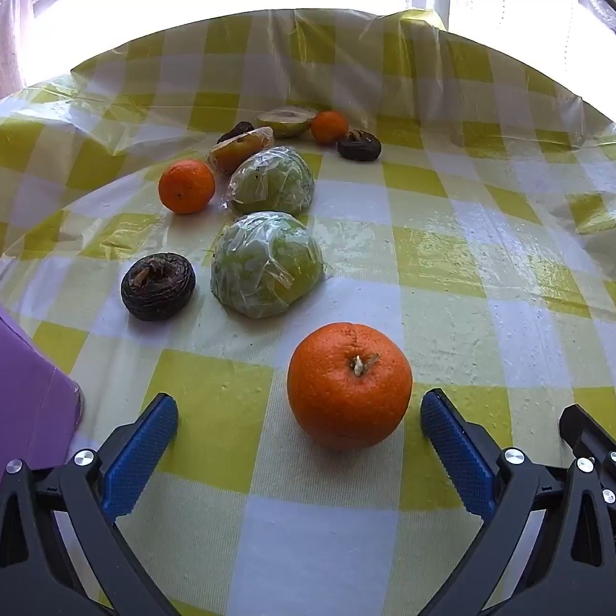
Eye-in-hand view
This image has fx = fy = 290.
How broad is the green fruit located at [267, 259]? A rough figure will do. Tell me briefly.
The width of the green fruit located at [267, 259] is 0.06m.
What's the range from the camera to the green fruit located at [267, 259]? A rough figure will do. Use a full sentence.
The distance from the camera to the green fruit located at [267, 259] is 0.13m.
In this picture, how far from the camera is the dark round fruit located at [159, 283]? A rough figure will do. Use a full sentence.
Relative to the camera, the dark round fruit located at [159, 283] sits at a depth of 0.13m.
